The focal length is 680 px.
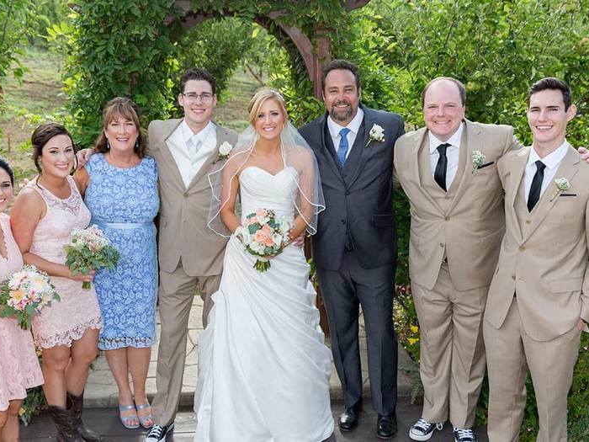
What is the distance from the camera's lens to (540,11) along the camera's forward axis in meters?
5.02

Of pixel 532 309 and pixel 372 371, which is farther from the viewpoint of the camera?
pixel 372 371

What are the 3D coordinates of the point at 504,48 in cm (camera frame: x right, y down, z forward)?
(156, -129, 511)

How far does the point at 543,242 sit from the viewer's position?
12.3 ft

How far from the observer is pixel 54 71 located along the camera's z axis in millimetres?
20962

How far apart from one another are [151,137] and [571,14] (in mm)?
3579

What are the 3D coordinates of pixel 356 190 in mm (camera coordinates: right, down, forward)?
(396, -194, 4367)

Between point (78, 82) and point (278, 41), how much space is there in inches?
70.3

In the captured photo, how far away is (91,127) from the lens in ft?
17.8

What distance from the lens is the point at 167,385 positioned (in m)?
4.59

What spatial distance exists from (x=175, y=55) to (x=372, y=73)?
1871mm

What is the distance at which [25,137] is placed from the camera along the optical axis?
1455 centimetres

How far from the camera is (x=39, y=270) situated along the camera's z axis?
13.2ft

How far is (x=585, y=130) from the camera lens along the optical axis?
18.0ft

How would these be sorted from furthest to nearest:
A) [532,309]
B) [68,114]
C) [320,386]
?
[68,114], [320,386], [532,309]

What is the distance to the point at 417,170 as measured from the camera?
4.22 m

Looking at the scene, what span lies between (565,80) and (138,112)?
3.43 m

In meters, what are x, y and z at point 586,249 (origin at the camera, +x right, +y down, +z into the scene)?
(1.58, 0.16, 3.74)

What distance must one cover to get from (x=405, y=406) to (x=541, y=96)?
258cm

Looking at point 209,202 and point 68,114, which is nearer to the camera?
point 209,202

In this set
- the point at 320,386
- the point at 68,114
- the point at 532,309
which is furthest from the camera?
the point at 68,114

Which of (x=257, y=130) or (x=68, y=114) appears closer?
(x=257, y=130)

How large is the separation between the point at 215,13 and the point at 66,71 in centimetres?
138
